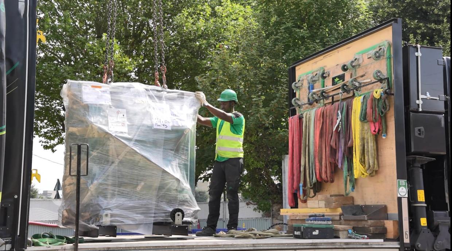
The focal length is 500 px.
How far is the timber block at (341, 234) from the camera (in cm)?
476.6
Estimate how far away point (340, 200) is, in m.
5.46
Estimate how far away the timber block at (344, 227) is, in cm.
479.5
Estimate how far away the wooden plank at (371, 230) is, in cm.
469.5
